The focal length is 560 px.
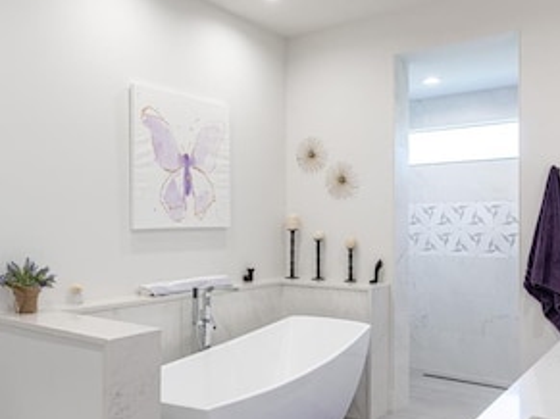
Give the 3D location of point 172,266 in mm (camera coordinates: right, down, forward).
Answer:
(-680, 359, 3466)

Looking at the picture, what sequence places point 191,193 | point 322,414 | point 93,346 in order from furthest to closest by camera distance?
point 191,193, point 322,414, point 93,346

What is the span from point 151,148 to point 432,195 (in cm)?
301

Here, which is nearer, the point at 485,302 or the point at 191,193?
the point at 191,193

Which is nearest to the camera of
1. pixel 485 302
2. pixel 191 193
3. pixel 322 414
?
pixel 322 414

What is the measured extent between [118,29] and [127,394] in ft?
6.76

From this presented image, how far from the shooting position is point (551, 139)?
3.44 meters

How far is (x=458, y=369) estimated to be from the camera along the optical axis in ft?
16.3

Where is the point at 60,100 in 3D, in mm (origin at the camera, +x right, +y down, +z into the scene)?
(-1124, -552, 2830)

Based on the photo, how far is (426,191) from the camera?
5370 millimetres

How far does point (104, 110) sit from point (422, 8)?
2.27 metres

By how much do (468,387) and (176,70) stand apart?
11.4ft

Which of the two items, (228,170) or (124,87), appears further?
(228,170)

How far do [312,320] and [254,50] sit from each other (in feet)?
6.66

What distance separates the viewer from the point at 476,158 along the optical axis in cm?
516

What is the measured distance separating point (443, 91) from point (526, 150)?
6.37 feet

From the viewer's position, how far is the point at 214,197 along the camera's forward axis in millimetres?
3754

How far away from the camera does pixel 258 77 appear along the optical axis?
4.25 metres

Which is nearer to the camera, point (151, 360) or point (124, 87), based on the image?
point (151, 360)

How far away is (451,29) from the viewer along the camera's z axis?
3.79 meters

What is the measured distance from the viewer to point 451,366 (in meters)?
5.02

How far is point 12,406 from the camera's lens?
2404 millimetres

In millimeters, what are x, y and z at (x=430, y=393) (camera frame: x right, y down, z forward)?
(1209, 1494, 4522)
